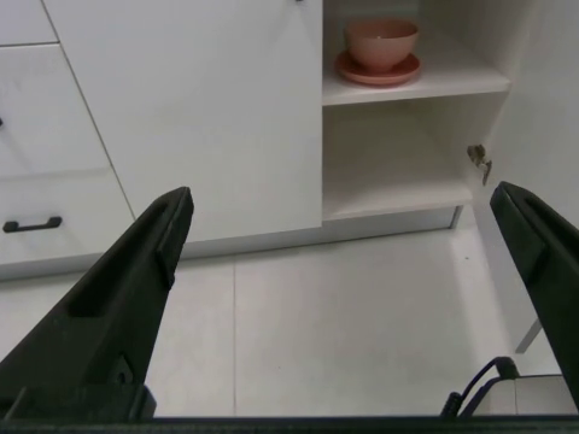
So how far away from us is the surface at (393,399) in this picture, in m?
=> Around 0.687 m.
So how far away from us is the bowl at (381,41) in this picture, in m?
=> Around 0.706 m.
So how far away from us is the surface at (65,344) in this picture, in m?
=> Around 0.074 m.
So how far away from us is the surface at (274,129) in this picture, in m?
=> Around 0.716 m.
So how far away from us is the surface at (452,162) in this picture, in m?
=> Around 0.951 m.
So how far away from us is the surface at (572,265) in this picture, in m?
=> Around 0.086 m.
